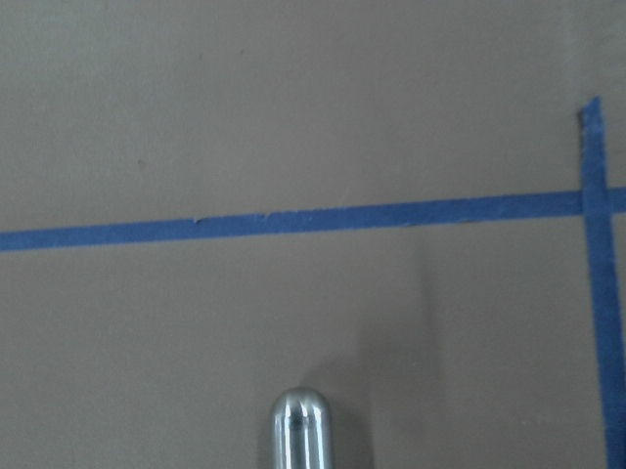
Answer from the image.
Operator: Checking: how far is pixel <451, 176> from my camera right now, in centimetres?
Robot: About 18.9 centimetres.
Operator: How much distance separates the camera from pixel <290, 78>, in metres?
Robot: About 0.209 metres.
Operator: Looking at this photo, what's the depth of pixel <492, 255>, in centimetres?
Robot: About 18.2 centimetres.
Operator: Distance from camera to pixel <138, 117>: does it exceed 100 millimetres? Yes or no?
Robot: Yes.
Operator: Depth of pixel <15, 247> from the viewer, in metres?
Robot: About 0.232 metres.
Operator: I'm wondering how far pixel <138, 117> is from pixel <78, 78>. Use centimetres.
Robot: About 4.3 centimetres.
